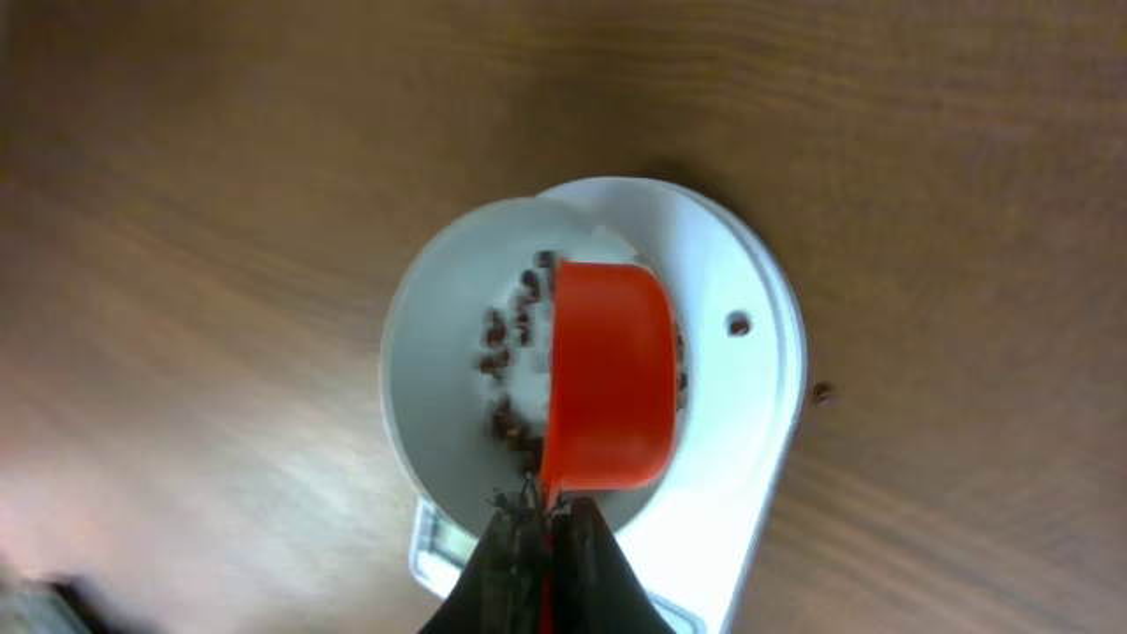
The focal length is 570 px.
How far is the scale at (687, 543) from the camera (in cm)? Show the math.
Physical span ≈ 15.6 cm
Edge pixels: (652, 179), (742, 578)
Apparent span = sqrt((742 - 652)^2 + (578 - 179)^2) = 409 px
Depth = focal length * physical span / apparent span = 570 * 15.6 / 409 = 21.7 cm
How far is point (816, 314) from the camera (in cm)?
22.6
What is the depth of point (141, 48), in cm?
46.9
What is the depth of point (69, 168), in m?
0.519
